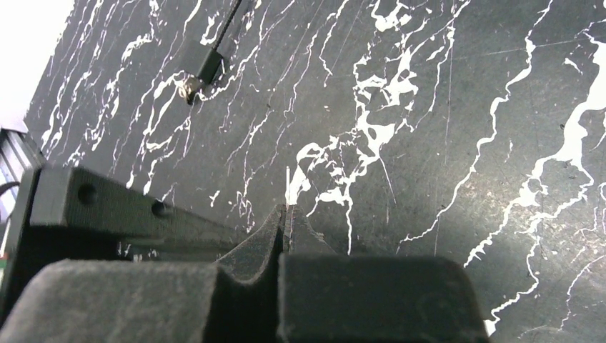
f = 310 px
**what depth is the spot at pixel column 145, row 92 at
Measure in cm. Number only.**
35.9

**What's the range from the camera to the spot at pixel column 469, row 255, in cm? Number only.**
16.7

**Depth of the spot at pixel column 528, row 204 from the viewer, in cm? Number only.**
15.8

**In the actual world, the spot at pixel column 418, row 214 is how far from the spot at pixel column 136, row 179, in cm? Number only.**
29.4

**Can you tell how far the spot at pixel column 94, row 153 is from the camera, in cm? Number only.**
39.4

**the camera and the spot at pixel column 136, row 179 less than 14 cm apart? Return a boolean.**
false

